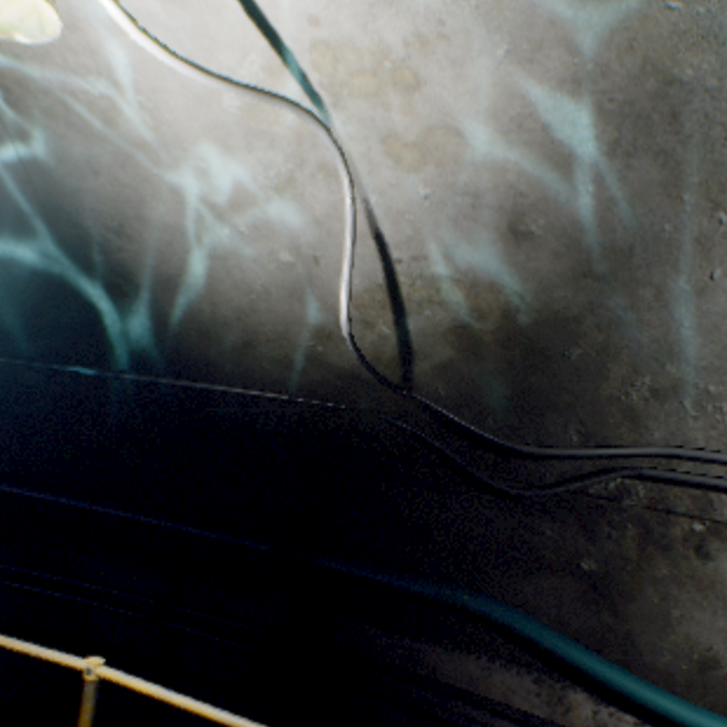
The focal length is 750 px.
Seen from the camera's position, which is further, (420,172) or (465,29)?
(420,172)

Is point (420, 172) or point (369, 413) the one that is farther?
point (369, 413)

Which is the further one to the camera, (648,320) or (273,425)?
(273,425)

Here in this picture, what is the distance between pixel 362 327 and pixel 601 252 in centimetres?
124

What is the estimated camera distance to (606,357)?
3158 mm

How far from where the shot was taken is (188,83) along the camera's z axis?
11.3 ft

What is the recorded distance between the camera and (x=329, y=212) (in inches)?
140

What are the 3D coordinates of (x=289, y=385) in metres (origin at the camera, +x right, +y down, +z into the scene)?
(-0.38, 0.15, 4.08)

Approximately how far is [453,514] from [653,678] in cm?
121

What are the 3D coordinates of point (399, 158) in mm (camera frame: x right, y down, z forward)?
(162, -782, 3220)

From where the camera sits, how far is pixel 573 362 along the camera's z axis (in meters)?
3.24

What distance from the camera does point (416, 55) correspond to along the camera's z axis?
9.44ft

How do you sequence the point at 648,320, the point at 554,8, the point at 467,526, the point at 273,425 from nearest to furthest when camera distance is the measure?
the point at 554,8, the point at 648,320, the point at 467,526, the point at 273,425

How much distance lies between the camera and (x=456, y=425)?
3.62 meters

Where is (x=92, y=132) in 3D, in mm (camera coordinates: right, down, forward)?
(-1211, -998, 3843)

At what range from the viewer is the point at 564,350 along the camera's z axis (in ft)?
10.7

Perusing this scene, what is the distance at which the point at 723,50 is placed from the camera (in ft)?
7.66

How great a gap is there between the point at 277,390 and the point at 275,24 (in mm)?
1725

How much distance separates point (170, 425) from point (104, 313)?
2.28ft

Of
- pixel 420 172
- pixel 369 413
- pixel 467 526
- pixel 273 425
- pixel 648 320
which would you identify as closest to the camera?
pixel 648 320

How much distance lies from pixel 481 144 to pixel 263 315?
151cm

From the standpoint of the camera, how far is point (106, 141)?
3850 mm

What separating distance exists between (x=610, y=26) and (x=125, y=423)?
128 inches
